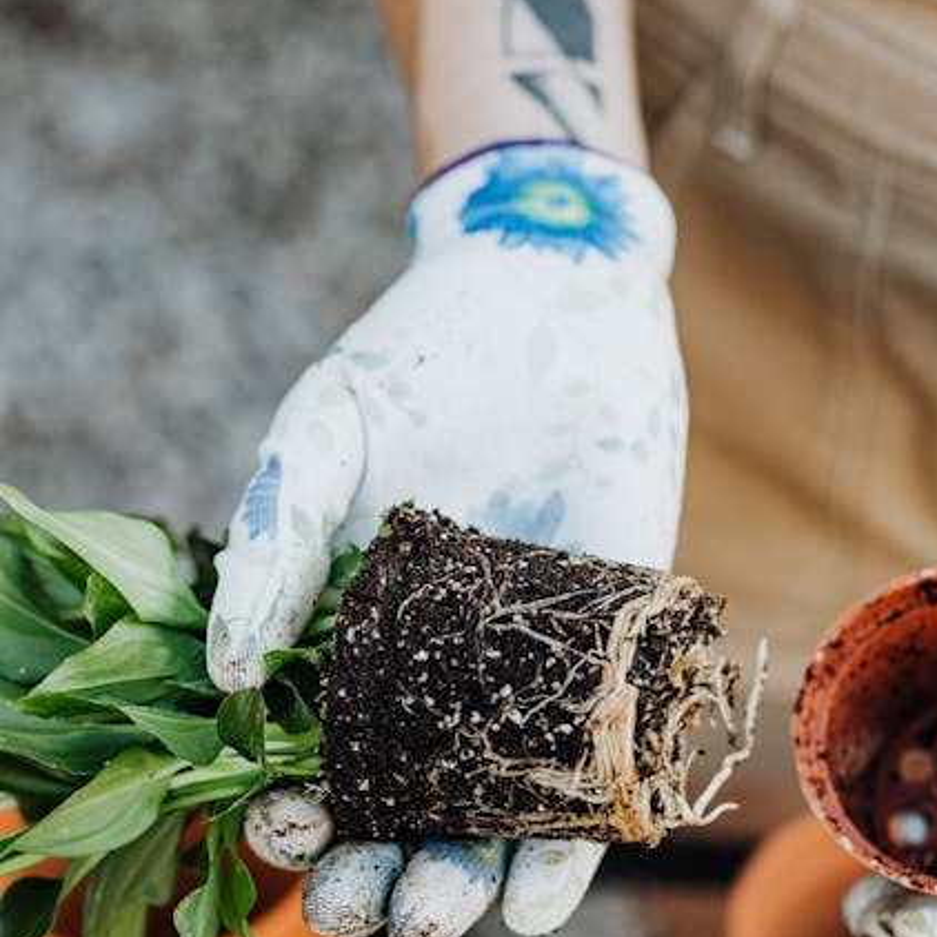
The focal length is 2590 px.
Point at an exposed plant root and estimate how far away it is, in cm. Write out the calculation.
Position in the image: (520, 693)
Opposite edges: (334, 676), (751, 711)
Size in pixels = sqrt((751 - 334)**2 + (711 - 676)**2) = 418 px
Actual size ~ 9.1 cm
Depth = focal length * actual size / size in pixels = 2590 * 9.1 / 418 = 56.4 cm
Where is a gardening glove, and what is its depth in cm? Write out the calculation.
Position in the image: (489, 449)
Opposite edges: (336, 935), (562, 149)
Size in pixels = sqrt((562 - 336)**2 + (935 - 149)**2) = 818 px
Actual size ~ 19.1 cm
Depth = focal length * actual size / size in pixels = 2590 * 19.1 / 818 = 60.5 cm
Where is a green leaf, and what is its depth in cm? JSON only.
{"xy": [125, 918], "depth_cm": 58.9}
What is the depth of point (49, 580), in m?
0.607
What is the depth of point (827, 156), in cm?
66.3
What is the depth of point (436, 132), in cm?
65.6
